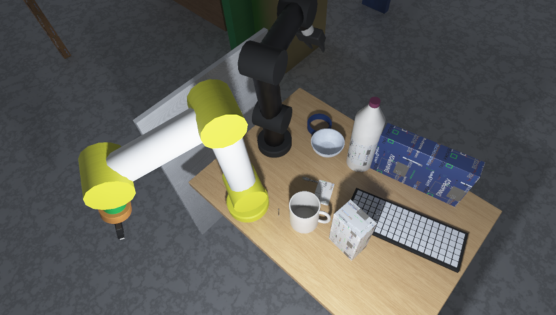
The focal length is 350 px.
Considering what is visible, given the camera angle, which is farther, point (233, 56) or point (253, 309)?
point (253, 309)

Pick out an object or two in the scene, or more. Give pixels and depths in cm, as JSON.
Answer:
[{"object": "box", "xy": [425, 165], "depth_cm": 105.9}, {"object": "bowl", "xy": [327, 142], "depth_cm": 129.1}]

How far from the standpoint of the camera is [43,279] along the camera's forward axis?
6.026 ft

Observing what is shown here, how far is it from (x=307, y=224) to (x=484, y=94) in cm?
199.6

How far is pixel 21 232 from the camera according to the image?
6.533 feet

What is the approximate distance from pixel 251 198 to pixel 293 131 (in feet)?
1.295

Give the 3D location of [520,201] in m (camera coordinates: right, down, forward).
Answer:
(1.345, 0.246, 1.960)

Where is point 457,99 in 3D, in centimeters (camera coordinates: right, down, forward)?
(122.0, -39.3, 239.4)

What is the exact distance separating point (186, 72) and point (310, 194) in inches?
75.97

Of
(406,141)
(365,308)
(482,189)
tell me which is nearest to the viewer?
(365,308)

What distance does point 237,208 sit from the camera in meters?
1.044

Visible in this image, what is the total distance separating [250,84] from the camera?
4.892ft

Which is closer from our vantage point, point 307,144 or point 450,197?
point 450,197

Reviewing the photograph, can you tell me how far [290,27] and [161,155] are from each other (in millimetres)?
539

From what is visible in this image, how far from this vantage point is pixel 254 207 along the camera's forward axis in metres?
1.084

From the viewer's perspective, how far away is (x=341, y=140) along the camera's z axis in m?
1.259

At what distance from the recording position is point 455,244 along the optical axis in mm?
1051

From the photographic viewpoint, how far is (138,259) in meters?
1.874
